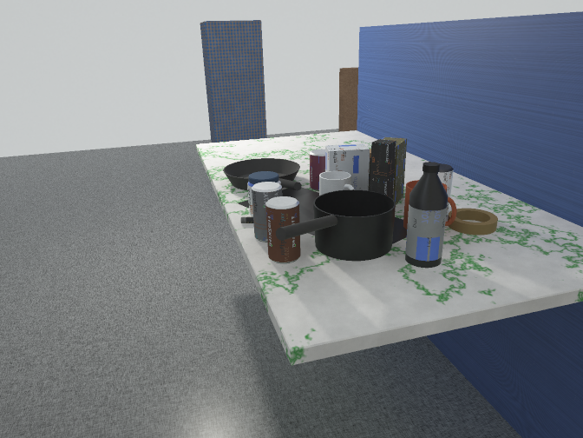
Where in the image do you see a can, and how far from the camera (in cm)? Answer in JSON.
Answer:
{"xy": [279, 217], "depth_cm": 86.7}

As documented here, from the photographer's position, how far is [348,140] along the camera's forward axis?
1.96 metres

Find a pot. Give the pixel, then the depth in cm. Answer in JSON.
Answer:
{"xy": [349, 230], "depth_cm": 88.4}

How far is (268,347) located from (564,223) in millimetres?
1122

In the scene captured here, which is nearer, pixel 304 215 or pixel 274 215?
pixel 274 215

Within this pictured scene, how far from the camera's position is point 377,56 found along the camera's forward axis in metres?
1.88

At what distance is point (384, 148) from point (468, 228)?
0.849 feet

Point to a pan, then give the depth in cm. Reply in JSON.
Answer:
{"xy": [263, 165], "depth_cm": 152.1}

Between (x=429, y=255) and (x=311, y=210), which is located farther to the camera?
(x=311, y=210)

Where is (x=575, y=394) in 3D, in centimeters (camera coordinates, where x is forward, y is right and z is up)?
(112.4, 70.6, -43.6)

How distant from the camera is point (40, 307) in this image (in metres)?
2.08

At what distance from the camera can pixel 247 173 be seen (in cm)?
150.3

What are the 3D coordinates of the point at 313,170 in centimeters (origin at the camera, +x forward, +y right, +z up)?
(131.2, 6.5, 13.9)

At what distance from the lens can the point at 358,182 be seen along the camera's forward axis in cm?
119.3

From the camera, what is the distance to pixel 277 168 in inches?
59.43

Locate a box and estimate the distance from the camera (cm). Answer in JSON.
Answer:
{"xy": [383, 167], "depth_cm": 106.9}

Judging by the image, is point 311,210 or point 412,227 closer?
point 412,227

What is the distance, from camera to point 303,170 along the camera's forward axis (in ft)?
5.04

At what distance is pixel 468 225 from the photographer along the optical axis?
1.01 metres

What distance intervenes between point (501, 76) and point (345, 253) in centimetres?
72.3

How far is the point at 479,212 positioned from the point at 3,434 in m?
1.53
